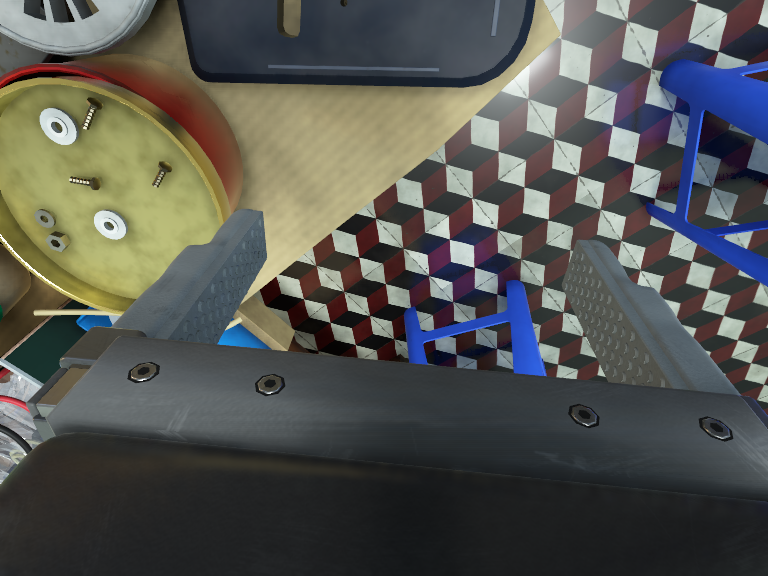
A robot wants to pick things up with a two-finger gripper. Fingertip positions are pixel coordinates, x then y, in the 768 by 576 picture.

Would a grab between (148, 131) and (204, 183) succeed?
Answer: No

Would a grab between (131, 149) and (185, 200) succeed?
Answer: Yes

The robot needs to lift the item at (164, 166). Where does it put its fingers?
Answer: [[139, 152], [185, 190]]

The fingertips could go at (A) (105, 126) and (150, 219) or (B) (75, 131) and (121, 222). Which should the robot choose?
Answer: B

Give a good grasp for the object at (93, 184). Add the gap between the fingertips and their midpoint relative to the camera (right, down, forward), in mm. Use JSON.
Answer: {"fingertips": [[80, 155], [97, 204]], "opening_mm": 28, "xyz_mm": [-164, -59, 247]}

